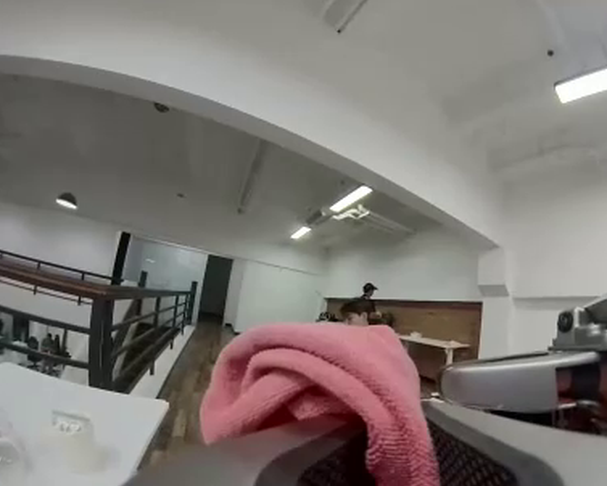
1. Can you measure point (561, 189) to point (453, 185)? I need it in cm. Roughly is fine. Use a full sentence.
The direct distance between point (561, 189) and point (453, 185) works out to 145 cm.
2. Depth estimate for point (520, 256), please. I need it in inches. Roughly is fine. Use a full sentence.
The distance from the camera to point (520, 256) is 81 in.
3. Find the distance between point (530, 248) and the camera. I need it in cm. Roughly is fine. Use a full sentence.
Point (530, 248) lies at roughly 196 cm from the camera.
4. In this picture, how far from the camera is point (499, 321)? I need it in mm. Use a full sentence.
Point (499, 321) is at a depth of 2092 mm.
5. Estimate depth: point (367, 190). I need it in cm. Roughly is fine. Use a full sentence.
The z-distance from the camera to point (367, 190) is 341 cm.
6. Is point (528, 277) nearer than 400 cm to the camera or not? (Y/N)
Y
